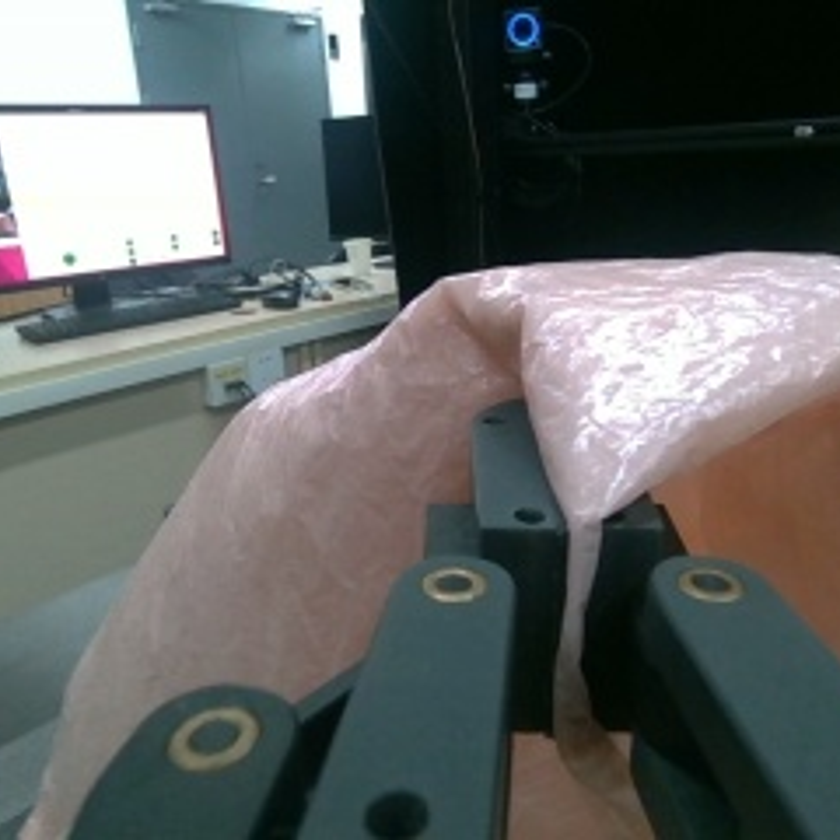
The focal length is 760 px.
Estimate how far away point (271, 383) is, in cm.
154.3
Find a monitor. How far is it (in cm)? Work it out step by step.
Position in the image: (64, 194)
Edges: (60, 285), (62, 106)
Size in the image = sqrt((62 - 60)^2 + (285 - 106)^2) = 179 px
Actual size ≈ 35.2 cm
Distance from the camera = focal length * actual size / size in the image = 760 * 35.2 / 179 = 149.5 cm
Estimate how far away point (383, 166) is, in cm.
136.6
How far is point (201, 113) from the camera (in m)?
1.69
